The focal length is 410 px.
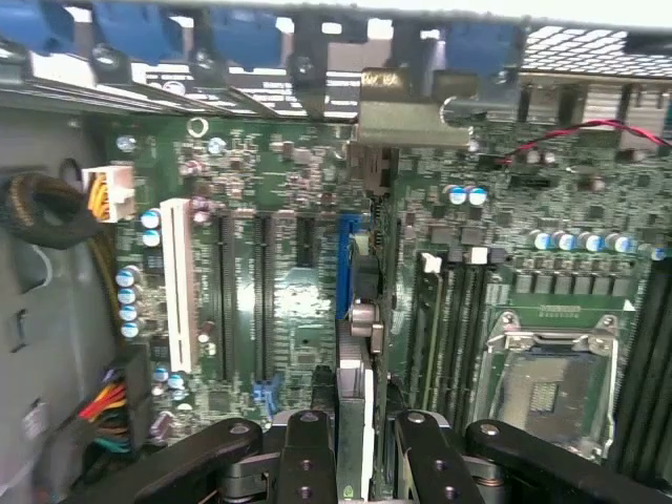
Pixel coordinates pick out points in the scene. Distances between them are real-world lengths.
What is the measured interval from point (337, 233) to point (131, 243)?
102 mm

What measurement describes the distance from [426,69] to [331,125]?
0.113 meters

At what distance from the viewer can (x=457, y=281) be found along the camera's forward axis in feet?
0.687

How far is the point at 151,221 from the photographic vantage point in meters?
0.193

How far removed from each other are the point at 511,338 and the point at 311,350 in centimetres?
10.7

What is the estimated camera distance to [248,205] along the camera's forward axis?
0.657 ft

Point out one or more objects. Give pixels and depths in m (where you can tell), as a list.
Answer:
- green motherboard [285, 295]: 0.213 m
- gpu [357, 358]
- silver processor socket [546, 392]: 0.231 m

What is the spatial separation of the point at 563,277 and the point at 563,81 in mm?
95

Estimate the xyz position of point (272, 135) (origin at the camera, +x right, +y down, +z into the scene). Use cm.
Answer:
(-2.9, -5.6, 19.2)

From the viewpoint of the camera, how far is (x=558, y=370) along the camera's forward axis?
0.226 metres

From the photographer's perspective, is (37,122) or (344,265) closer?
(37,122)

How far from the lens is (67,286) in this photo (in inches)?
7.06

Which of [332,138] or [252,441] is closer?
[252,441]

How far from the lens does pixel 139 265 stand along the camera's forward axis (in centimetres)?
20.6

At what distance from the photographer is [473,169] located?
0.652 feet

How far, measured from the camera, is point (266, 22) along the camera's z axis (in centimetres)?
7.2

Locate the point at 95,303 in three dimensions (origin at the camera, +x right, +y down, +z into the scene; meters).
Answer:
(-0.116, 0.023, 0.198)

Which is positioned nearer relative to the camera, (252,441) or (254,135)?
(252,441)
